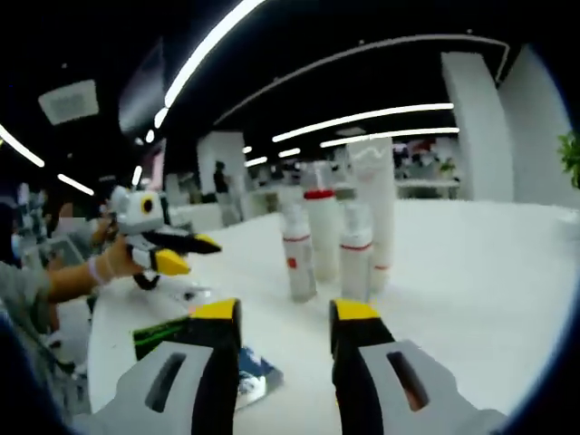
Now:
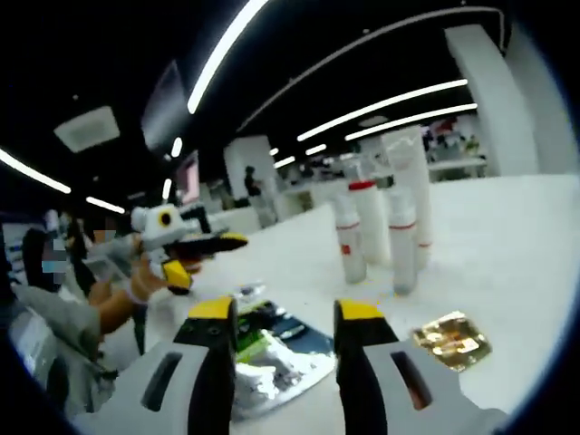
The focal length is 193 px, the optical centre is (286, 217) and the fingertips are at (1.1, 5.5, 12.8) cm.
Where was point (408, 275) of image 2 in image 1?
[358, 297]
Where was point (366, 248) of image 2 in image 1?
[317, 263]
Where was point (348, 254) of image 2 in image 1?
[294, 268]
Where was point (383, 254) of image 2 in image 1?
[335, 272]
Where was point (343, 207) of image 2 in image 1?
[295, 217]
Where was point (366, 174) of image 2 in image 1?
[327, 183]
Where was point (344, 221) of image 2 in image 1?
[293, 233]
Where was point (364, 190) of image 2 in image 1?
[321, 201]
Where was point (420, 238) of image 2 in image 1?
[378, 259]
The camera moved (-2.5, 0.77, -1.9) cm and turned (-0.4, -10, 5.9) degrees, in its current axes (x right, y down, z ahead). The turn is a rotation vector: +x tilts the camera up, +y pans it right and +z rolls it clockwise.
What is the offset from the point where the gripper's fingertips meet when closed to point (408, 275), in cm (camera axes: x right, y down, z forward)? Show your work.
In image 1: (358, 297)
Lens distortion: too large to triangulate
Depth by eye: about 17.2 cm
Right of the camera: about 13.1 cm
Down from the camera: about 6.3 cm
Offset = (right, down, depth) - fingertips = (13.1, 6.3, 17.2) - (1.1, 5.5, 12.8) = (12.0, 0.8, 4.4) cm
If I closed now, would that point be between the fingertips? no
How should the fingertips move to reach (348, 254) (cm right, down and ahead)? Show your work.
In image 1: (294, 268)
Lens distortion: too large to triangulate
Depth by eye: about 23.3 cm
Right of the camera: about 7.8 cm
Down from the camera: about 4.7 cm
Offset = (right, down, depth) - fingertips = (7.8, 4.7, 23.3) - (1.1, 5.5, 12.8) = (6.7, -0.8, 10.5) cm
If I closed now, would that point be between the fingertips? no
